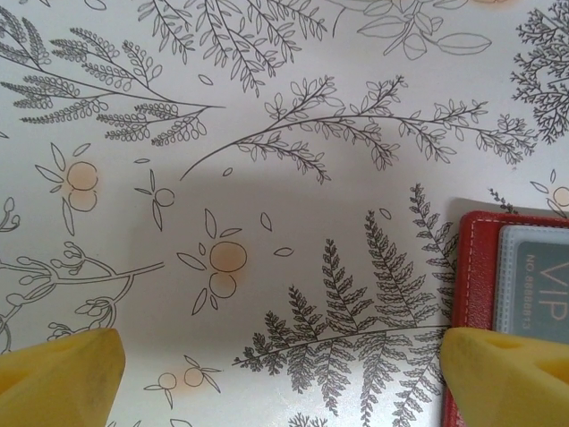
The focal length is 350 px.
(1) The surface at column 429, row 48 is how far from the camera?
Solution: 0.128 m
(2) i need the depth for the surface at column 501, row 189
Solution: 0.127 m
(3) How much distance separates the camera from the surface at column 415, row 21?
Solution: 0.128 m
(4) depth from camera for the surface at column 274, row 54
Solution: 0.125 m
